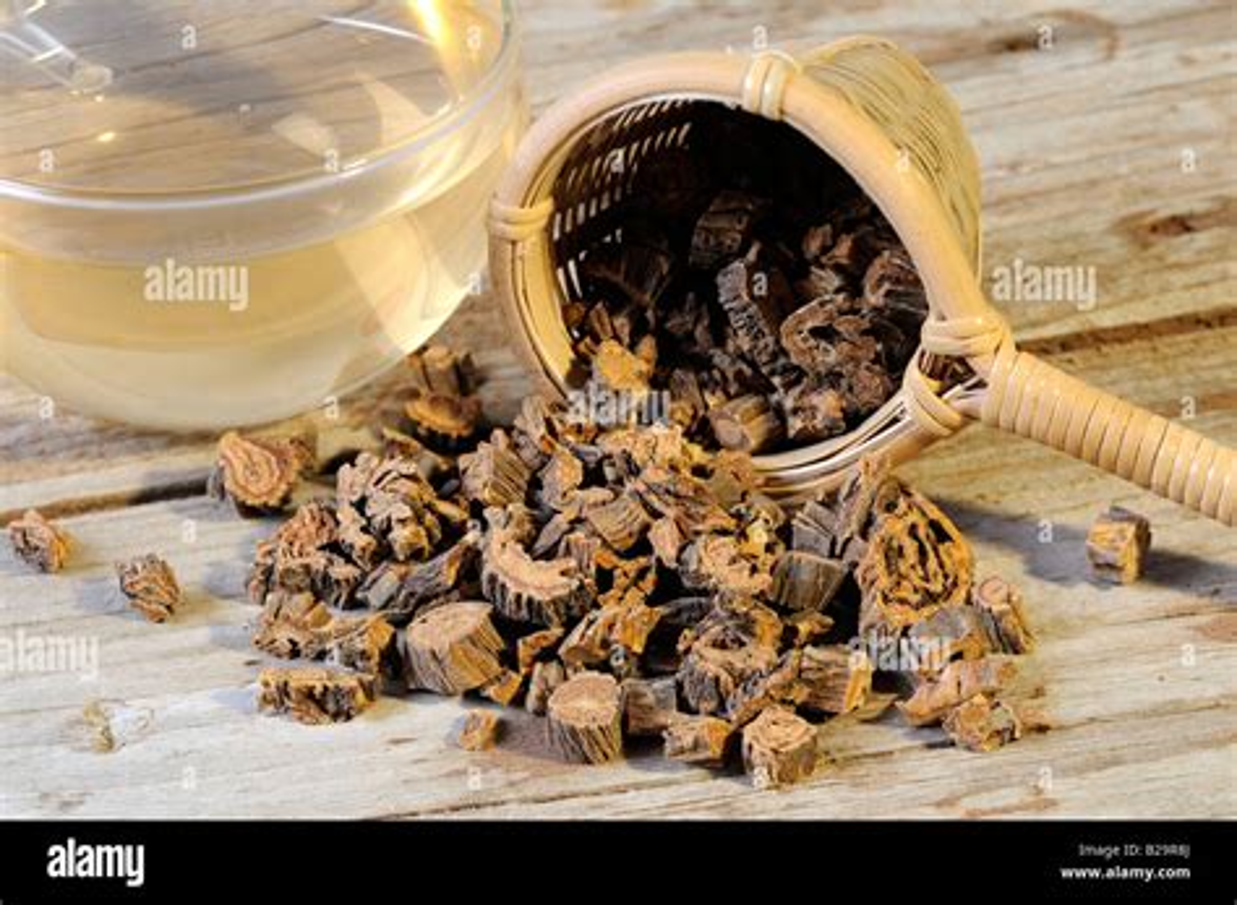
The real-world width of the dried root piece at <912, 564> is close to 0.014 m.
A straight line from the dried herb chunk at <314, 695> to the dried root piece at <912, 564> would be 0.079 m long.
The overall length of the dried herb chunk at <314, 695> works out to 0.014 m.
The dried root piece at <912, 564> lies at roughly 0.438 m from the camera.
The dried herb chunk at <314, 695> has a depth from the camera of 0.432 m.
